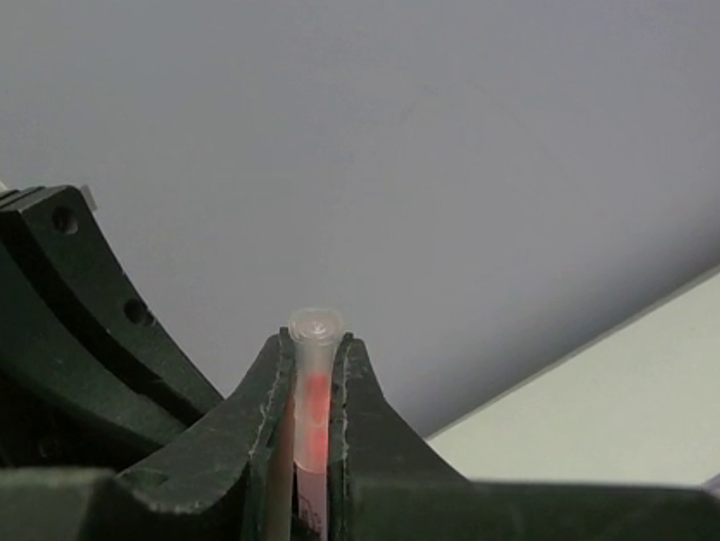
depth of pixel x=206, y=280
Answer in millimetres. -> 585 mm
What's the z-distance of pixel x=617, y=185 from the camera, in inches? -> 27.0 in
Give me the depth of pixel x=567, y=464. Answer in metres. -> 0.586 m
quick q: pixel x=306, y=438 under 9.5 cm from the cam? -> No
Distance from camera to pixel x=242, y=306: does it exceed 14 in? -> Yes
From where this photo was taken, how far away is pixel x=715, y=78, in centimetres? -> 67.9 cm
